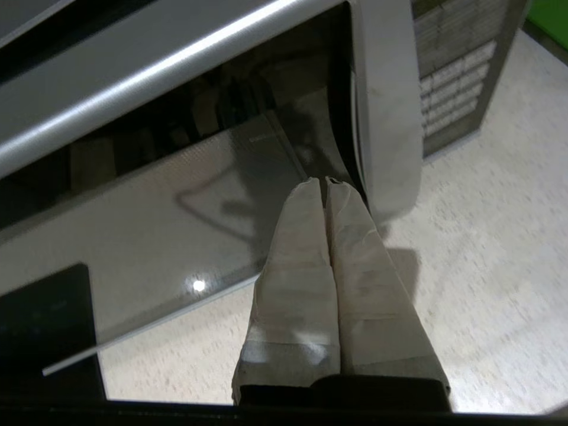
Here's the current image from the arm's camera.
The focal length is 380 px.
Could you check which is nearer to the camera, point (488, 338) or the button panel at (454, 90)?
button panel at (454, 90)
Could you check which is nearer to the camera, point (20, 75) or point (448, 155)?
point (20, 75)
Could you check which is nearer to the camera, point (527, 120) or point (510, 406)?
point (510, 406)
